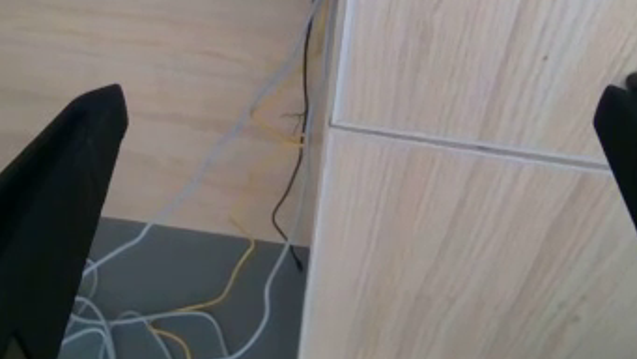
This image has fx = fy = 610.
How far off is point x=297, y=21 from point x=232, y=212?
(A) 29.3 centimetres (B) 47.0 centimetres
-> (B)
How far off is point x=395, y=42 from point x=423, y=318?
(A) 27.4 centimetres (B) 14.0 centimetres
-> (A)
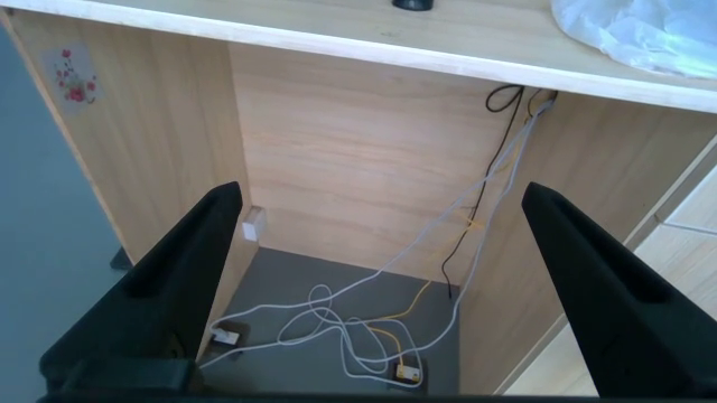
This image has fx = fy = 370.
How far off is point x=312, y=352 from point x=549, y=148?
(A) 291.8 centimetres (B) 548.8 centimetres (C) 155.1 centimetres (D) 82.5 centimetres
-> (D)
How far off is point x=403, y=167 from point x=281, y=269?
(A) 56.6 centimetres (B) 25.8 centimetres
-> (A)
